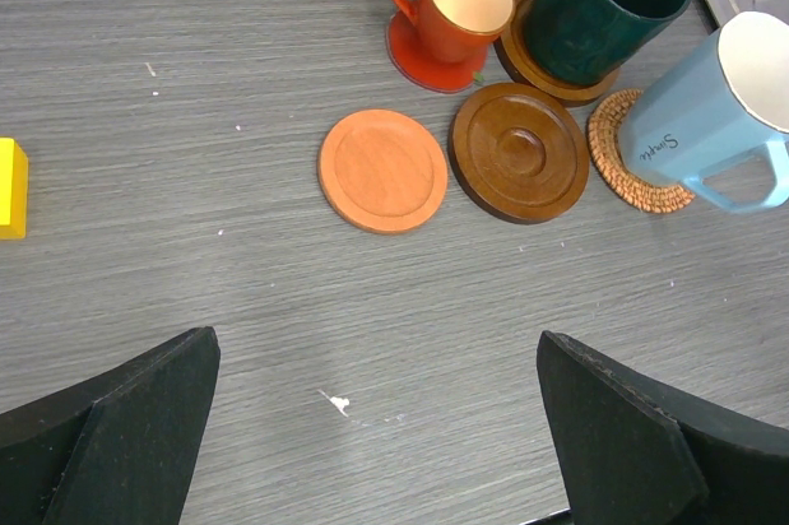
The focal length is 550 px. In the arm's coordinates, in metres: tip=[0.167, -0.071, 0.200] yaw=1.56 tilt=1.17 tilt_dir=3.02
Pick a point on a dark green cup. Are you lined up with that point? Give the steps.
Dark green cup: at (606, 7)
Where the gripper would land if it went straight down: (299, 390)
Gap right in the image ≈ 0.176 m
Gap up in the image ≈ 0.237 m
Image right, in the arm's axes = (cos(yaw), sin(yaw)) = (cos(1.56), sin(1.56)) = (0.011, 1.000)
Image up, in the arm's axes = (-sin(yaw), cos(yaw)) = (-1.000, 0.011)
Move = gap right × image right + gap up × image up = 0.176 × (0.011, 1.000) + 0.237 × (-1.000, 0.011) = (-0.235, 0.179) m
Target = tip + move = (0.167, -0.071) + (-0.235, 0.179) = (-0.068, 0.108) m
Length of the move = √((-0.235)² + 0.179²) = 0.295 m
Lined up (within 0.02 m)? 0.295 ≥ 0.02, so no
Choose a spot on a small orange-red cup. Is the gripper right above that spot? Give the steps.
Small orange-red cup: at (459, 13)
Where the gripper would land if it went straight down: (299, 390)
Gap right in the image ≈ 0.087 m
Gap up in the image ≈ 0.236 m
Image right, in the arm's axes = (cos(yaw), sin(yaw)) = (cos(1.56), sin(1.56)) = (0.011, 1.000)
Image up, in the arm's axes = (-sin(yaw), cos(yaw)) = (-1.000, 0.011)
Move = gap right × image right + gap up × image up = 0.087 × (0.011, 1.000) + 0.236 × (-1.000, 0.011) = (-0.235, 0.090) m
Target = tip + move = (0.167, -0.071) + (-0.235, 0.090) = (-0.068, 0.019) m
Length of the move = √((-0.235)² + 0.090²) = 0.252 m
Lined up (within 0.02 m)? 0.252 ≥ 0.02, so no
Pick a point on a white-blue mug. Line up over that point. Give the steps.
White-blue mug: at (741, 98)
Where the gripper would land if it went straight down: (299, 390)
Gap right in the image ≈ 0.236 m
Gap up in the image ≈ 0.161 m
Image right, in the arm's axes = (cos(yaw), sin(yaw)) = (cos(1.56), sin(1.56)) = (0.011, 1.000)
Image up, in the arm's axes = (-sin(yaw), cos(yaw)) = (-1.000, 0.011)
Move = gap right × image right + gap up × image up = 0.236 × (0.011, 1.000) + 0.161 × (-1.000, 0.011) = (-0.158, 0.238) m
Target = tip + move = (0.167, -0.071) + (-0.158, 0.238) = (0.009, 0.167) m
Length of the move = √((-0.158)² + 0.238²) = 0.286 m
Lined up already (within 0.02 m)? 0.286 ≥ 0.02, so no
